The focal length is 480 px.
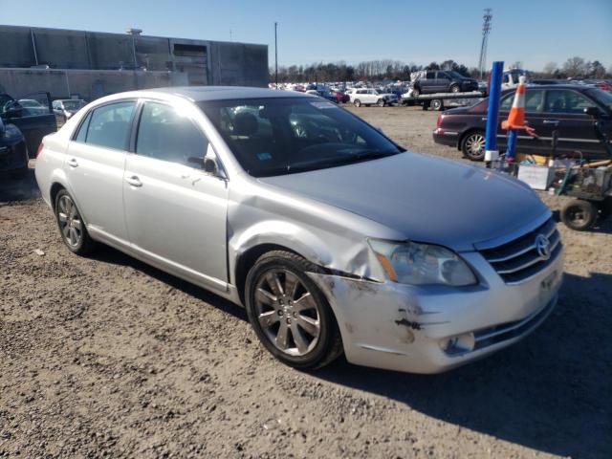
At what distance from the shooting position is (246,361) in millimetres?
3102

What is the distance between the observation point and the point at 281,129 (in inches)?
144

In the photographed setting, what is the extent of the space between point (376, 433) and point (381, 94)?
4092 cm

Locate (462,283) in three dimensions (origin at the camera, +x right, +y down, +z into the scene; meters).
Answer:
(0.78, 0.27, 2.42)

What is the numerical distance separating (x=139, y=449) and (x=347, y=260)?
139 centimetres

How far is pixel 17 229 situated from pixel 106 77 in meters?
46.2

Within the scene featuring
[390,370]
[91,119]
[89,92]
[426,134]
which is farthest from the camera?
[89,92]

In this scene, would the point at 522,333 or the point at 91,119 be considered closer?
the point at 522,333

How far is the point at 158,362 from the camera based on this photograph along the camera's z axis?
312 cm

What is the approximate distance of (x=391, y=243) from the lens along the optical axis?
2.44 meters

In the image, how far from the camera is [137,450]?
238 centimetres

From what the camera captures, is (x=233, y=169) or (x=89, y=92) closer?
(x=233, y=169)

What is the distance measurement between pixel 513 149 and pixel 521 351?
12.9 feet

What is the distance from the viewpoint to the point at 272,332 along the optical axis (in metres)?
3.09

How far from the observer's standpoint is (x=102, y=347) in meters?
3.32

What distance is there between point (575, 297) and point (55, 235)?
5.49m

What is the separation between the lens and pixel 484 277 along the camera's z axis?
2.43 meters

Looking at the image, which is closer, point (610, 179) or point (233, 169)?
point (233, 169)

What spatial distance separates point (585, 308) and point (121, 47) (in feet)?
214

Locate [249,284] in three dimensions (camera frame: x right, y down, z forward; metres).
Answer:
(-0.36, 0.35, 3.05)

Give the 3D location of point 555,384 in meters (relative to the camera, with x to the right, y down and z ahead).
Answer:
(1.43, 0.89, 2.78)

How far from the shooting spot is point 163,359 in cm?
316

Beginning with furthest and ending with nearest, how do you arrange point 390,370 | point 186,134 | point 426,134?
1. point 426,134
2. point 186,134
3. point 390,370
